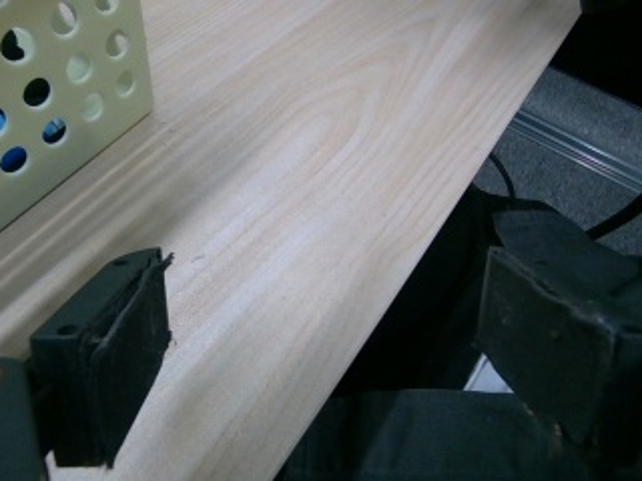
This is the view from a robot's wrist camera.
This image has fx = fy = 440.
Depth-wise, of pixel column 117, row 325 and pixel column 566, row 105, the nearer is pixel column 117, row 325.
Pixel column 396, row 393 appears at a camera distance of 20.8 cm.
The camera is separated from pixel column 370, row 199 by 16.5 cm.
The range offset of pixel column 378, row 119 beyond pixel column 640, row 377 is 12.5 cm.
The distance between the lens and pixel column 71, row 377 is 6.0 cm.
